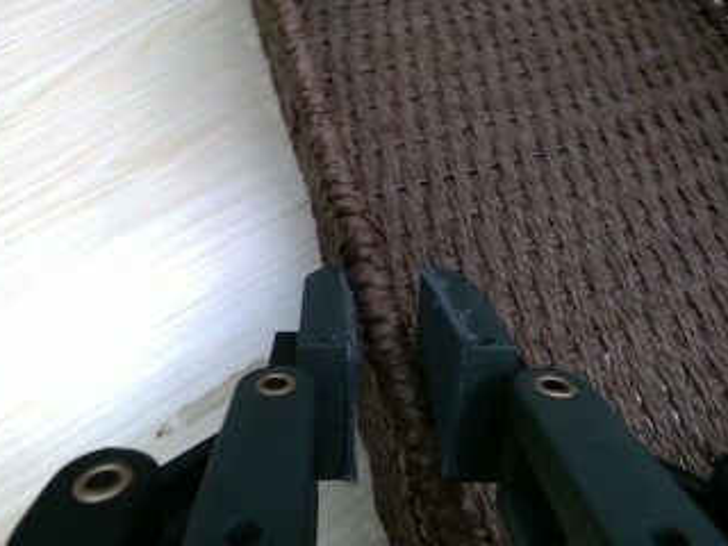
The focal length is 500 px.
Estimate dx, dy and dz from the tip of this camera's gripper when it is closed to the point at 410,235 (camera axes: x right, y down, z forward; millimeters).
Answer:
(15, -23, 97)

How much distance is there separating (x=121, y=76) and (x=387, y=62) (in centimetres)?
15.0

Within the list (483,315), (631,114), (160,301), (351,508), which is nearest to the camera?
(483,315)

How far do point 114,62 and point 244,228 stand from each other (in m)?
0.14

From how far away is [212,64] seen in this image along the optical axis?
27.5 centimetres

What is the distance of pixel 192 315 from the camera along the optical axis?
0.705 ft

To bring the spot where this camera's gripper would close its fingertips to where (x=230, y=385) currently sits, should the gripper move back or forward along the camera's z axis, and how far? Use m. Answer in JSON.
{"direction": "forward", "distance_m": 0.089}

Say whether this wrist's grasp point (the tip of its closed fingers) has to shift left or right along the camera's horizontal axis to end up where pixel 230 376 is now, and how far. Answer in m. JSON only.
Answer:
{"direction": "left", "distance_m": 0.060}

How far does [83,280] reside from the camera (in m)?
0.22

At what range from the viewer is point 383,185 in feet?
0.72

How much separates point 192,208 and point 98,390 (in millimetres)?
92

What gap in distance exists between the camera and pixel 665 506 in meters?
0.05

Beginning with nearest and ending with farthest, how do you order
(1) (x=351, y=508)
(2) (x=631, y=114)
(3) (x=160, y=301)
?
(1) (x=351, y=508)
(3) (x=160, y=301)
(2) (x=631, y=114)

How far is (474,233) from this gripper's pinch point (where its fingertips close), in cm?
11.2

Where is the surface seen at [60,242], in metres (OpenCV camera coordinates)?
(-0.145, -0.015, 0.228)

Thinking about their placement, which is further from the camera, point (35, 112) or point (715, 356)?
point (35, 112)

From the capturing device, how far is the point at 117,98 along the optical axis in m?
0.26

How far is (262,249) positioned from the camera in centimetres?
22.9

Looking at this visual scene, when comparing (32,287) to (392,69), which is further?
(392,69)

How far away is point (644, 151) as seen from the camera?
24.2cm

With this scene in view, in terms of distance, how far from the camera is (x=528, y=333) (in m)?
0.20

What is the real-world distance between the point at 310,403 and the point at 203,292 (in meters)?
0.17

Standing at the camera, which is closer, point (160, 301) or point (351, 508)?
point (351, 508)

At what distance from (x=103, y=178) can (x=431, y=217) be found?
0.17m

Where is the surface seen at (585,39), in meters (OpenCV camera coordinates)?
(0.119, -0.126, 0.270)

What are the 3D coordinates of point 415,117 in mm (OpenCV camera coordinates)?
(24, -75, 238)

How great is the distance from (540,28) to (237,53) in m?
0.17
